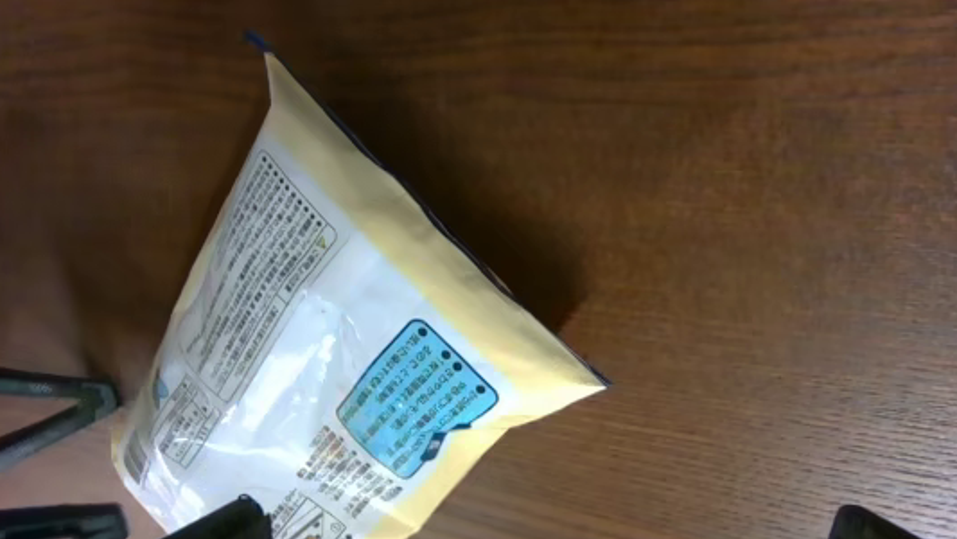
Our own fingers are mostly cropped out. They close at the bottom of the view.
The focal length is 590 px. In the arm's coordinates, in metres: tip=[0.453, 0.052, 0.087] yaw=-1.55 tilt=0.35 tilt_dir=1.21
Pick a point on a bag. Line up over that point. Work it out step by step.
Bag: pixel (358, 360)
Going straight down, the gripper lands at: (644, 348)
Error right in the picture: about -0.082 m
Error up in the picture: about -0.003 m
Picture right, in the arm's axes = (cos(yaw), sin(yaw)) = (cos(-1.55), sin(-1.55)) = (0.021, -1.000)
Picture up, in the arm's axes = (-sin(yaw), cos(yaw)) = (1.000, 0.021)
Move = error right * picture right + error up * picture up = -0.082 * (0.021, -1.000) + (-0.003) * (1.000, 0.021) = (-0.005, 0.082) m
Goal = tip + move = (0.453, 0.052) + (-0.005, 0.082) = (0.448, 0.134) m
Distance to move = sqrt((-0.005)^2 + 0.082^2) = 0.082 m
Lined up already (within 0.02 m)? 0.082 >= 0.02, so no
